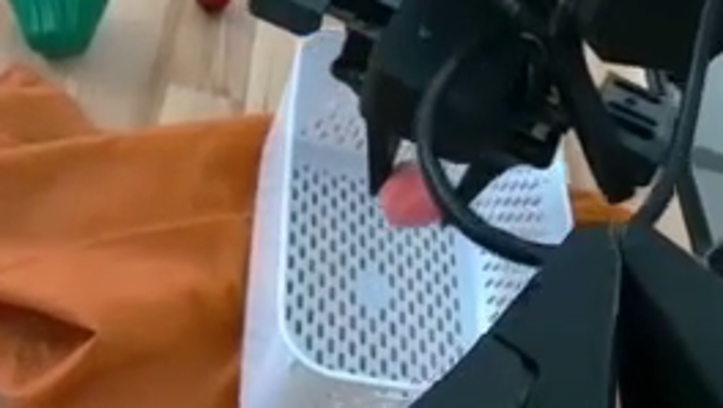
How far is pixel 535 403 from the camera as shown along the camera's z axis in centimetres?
6.4

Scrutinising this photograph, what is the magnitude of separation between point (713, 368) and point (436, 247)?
0.455m

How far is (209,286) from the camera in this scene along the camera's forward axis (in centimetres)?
44.9

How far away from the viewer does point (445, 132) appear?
0.302m

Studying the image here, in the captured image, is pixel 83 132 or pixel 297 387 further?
pixel 83 132

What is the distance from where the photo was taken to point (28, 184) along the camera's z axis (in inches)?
17.50

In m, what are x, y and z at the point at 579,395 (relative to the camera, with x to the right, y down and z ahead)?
(0.016, 0.014, 0.064)

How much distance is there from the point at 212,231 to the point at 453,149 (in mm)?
190

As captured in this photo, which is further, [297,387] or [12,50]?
[12,50]

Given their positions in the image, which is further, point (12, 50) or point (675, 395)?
point (12, 50)

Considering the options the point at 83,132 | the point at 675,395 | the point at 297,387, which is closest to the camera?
the point at 675,395

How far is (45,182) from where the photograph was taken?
1.475ft

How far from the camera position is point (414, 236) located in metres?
0.519

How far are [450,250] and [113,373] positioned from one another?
0.197 m

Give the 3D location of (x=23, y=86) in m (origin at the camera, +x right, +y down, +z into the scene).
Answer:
(-0.166, -0.061, 0.486)

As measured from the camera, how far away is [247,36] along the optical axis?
571mm

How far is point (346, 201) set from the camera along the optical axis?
51.6 cm

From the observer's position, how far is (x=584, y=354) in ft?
0.231

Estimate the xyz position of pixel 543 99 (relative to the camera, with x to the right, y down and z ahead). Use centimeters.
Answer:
(6.4, -3.7, 30.9)

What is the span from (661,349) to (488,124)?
236mm

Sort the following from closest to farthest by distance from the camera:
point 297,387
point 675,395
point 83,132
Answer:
point 675,395 → point 297,387 → point 83,132

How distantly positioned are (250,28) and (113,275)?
213 millimetres

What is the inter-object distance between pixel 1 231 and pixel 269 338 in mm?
141
